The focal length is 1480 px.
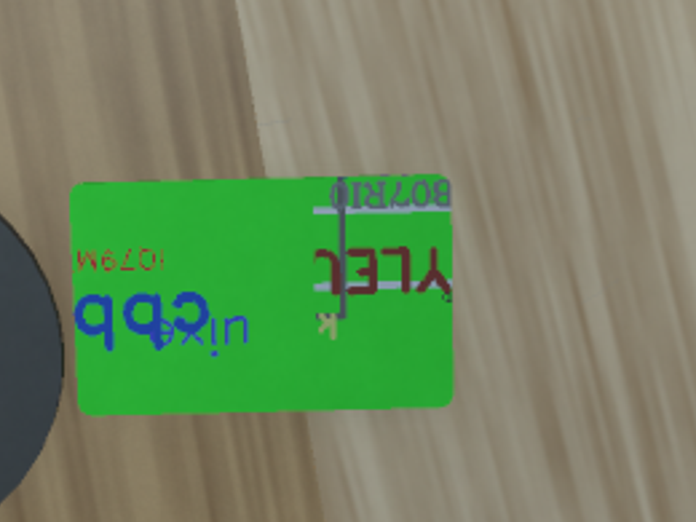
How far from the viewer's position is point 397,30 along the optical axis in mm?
327

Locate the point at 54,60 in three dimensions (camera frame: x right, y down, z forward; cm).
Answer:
(-6.5, -4.5, 32.5)

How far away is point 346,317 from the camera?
33.9cm

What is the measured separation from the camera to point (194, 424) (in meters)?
0.343

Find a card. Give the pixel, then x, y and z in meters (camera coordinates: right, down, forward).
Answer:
(263, 295), at (-0.019, 0.008, 0.337)

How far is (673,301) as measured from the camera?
1.124ft

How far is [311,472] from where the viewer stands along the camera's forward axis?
347mm

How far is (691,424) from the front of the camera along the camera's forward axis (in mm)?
349

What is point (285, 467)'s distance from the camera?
346 mm

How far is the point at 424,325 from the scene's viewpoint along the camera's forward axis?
1.114 ft
